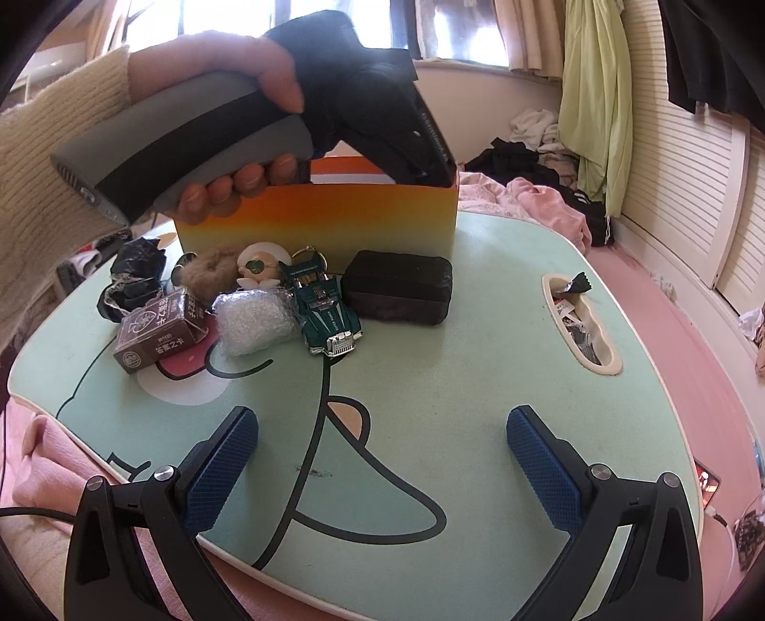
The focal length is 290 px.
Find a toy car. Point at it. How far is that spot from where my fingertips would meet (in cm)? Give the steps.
Where the fingertips would meet: at (384, 403), depth ≈ 12.9 cm
Toy car: at (330, 326), depth ≈ 14.4 cm
Forward = object depth - fingertip depth = 14.4 - 12.9 = 1.5 cm
Right of the fingertips ≈ -2.7 cm
Down from the fingertips ≈ -3.4 cm
Total distance = √(forward² + right² + down²) = √(1.5² + (-2.7)² + (-3.4)²) = 4.6 cm
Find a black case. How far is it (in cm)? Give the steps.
Position in the image: (383, 285)
Opposite edges: (342, 282), (451, 292)
Size in the image = √((451 - 342)² + (292 - 282)²) = 109 px
Actual size ≈ 6.1 cm
Depth = focal length × actual size / size in the image = 290 × 6.1 / 109 = 16.2 cm
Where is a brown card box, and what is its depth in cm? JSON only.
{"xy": [171, 324], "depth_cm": 13.2}
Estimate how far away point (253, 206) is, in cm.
16.6
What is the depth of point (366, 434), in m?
0.12
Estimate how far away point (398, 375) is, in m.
0.14
